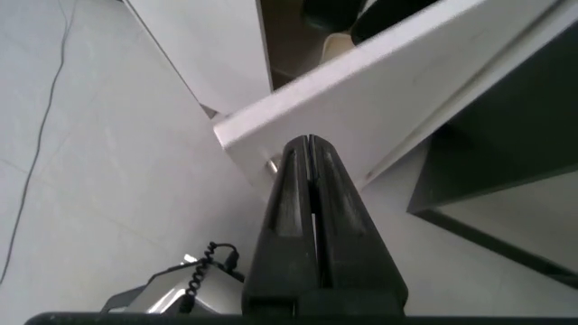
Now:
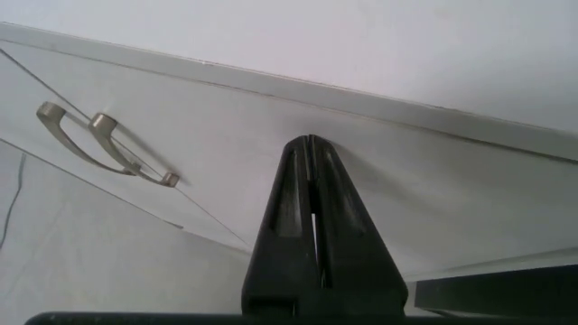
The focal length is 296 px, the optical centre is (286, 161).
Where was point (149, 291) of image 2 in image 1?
[178, 166]
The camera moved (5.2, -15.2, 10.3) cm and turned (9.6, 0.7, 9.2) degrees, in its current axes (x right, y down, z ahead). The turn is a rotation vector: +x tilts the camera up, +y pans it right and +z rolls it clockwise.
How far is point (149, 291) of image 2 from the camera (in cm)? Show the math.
In image 1: (178, 166)
Lens distortion: small
Without the rotation = (178, 166) rotated by (-9.6, -0.7, -9.2) degrees = (178, 234)
Shift in y = 234 − 291 = -57 px
Pixels from centre = 234 − 161 = 73 px
Depth = (focal length × move down − pixels from centre × move ahead) / shift = (296 × (-15.2) − 73 × 10.3) / (-57) = (-4499.2 − 751.9) / (-57) = -5251.1 / (-57) = 92.1 cm
